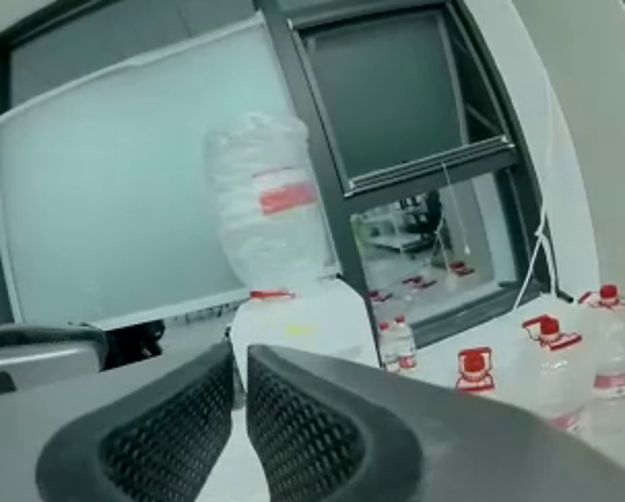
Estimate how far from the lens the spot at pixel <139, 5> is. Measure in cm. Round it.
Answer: 128
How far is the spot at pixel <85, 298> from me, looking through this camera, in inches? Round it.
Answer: 52
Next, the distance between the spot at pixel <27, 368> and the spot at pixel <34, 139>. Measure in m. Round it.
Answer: 1.83
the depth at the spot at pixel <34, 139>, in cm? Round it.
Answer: 120
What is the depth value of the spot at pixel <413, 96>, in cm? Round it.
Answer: 152
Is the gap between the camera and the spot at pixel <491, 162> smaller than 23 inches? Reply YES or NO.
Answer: NO
